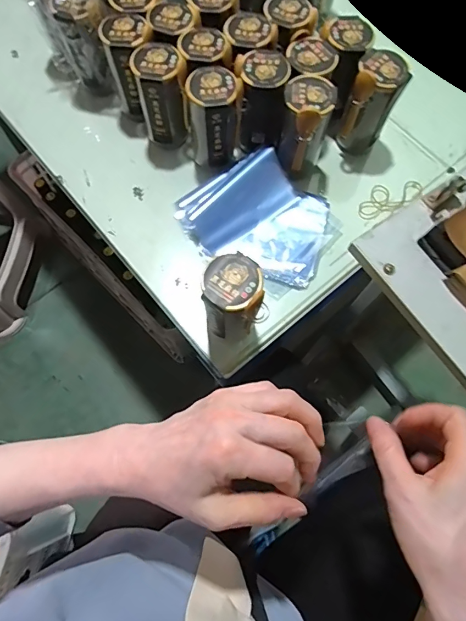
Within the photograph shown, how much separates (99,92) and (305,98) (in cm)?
35.5

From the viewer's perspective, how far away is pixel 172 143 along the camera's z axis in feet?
2.140

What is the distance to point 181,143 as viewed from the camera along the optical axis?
25.76 inches

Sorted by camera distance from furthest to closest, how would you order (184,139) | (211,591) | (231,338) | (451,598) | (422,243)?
(184,139), (231,338), (422,243), (211,591), (451,598)

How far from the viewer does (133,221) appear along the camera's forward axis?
2.022 feet

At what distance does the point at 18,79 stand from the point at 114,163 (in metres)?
0.236

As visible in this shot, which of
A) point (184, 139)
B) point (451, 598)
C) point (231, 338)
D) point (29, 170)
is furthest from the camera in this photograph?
point (29, 170)

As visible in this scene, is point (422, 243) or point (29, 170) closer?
point (422, 243)

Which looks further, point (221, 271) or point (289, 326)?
point (289, 326)

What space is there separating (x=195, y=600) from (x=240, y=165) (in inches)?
20.77

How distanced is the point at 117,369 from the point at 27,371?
240 millimetres

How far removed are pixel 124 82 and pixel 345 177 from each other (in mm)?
353

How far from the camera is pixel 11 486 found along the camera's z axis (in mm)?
313

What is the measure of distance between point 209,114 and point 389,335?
2.548ft

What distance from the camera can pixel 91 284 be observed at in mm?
1163

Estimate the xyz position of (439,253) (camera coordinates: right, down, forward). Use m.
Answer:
(0.205, -0.057, 0.416)

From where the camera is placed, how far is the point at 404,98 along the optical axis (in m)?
0.676

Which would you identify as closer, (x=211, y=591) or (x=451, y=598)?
(x=451, y=598)

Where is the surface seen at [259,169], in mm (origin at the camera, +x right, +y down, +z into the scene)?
(38, -203, 602)

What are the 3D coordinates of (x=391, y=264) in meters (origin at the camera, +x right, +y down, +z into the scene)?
(0.162, -0.047, 0.427)

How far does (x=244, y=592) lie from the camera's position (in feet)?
1.335

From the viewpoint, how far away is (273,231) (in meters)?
0.593

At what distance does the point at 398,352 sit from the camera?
1107 mm
